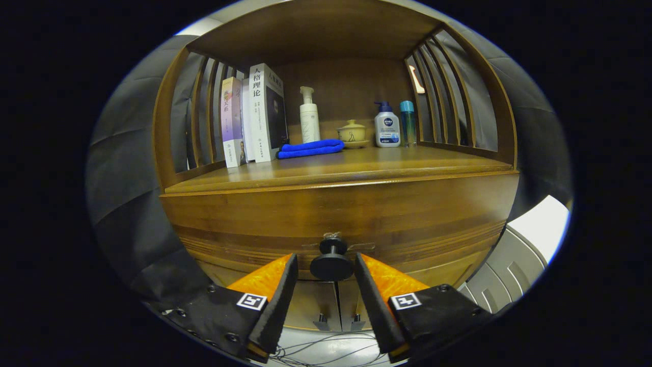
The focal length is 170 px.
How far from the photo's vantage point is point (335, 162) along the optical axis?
20.3 cm

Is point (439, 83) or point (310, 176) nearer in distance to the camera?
point (310, 176)

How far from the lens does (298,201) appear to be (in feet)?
0.462

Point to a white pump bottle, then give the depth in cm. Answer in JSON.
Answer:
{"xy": [308, 117], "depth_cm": 34.7}

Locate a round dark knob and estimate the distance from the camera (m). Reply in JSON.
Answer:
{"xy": [331, 263], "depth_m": 0.118}

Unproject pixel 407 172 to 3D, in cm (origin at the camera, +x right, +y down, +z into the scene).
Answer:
(7.0, -1.9, 13.5)

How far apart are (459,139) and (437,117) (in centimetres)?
11.2

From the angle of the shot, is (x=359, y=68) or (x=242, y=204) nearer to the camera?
(x=242, y=204)

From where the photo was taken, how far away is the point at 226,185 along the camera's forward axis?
0.491 feet

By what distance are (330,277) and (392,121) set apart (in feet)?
1.289

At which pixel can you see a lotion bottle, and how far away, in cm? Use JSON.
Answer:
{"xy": [387, 127], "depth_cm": 36.0}

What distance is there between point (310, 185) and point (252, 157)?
24.8 cm

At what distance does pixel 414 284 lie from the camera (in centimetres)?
7.9

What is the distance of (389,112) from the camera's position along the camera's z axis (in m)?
0.351

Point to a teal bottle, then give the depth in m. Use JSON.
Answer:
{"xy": [407, 122], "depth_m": 0.355}

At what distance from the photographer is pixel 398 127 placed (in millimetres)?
361

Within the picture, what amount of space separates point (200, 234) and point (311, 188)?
173 mm

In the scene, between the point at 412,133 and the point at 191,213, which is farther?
the point at 412,133

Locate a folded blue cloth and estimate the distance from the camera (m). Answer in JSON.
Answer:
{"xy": [310, 148], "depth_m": 0.318}

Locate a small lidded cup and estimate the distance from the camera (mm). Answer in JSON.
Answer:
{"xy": [351, 132], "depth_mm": 365}

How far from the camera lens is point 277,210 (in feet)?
0.474

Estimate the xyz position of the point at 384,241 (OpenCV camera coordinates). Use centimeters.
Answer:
(5.4, 5.7, 14.8)

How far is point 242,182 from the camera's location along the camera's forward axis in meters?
0.148
